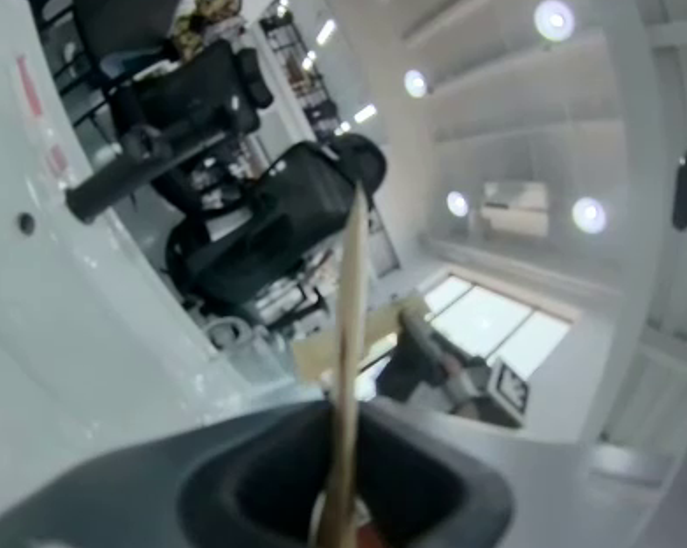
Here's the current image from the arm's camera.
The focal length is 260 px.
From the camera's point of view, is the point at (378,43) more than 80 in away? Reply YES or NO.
YES
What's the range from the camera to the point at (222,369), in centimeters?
31 cm
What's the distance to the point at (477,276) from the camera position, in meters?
5.51 m
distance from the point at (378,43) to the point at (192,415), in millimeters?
6933 mm
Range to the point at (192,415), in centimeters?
24 cm
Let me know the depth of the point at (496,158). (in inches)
188 in
